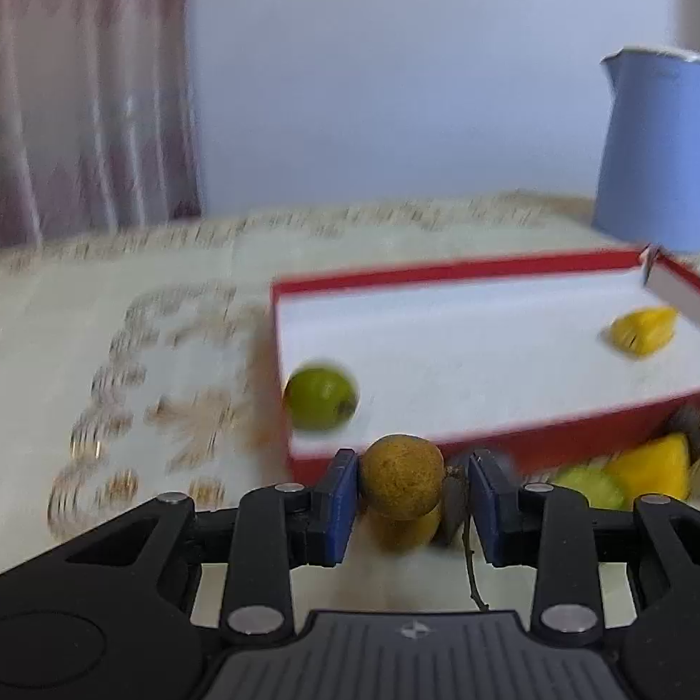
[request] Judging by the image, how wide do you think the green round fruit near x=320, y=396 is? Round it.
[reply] 4 cm
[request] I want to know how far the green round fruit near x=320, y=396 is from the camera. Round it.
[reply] 25 cm
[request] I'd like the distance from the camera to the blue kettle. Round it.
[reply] 54 cm
